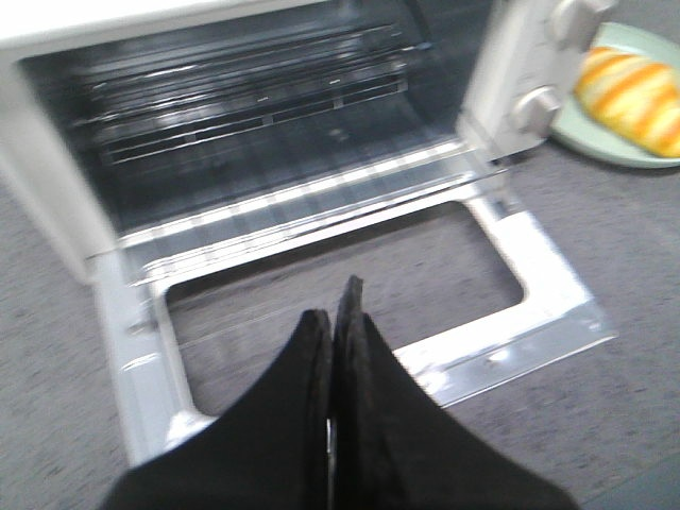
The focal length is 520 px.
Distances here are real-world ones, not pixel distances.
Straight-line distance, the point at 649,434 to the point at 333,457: 0.304 m.
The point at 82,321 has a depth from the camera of 0.342 m.
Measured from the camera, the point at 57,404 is 0.311 m away.
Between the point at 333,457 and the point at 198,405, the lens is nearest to the point at 333,457.
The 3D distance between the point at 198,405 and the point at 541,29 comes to 0.305 m.
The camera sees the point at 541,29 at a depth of 0.314 m.
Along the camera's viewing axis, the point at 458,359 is 0.305 m out.
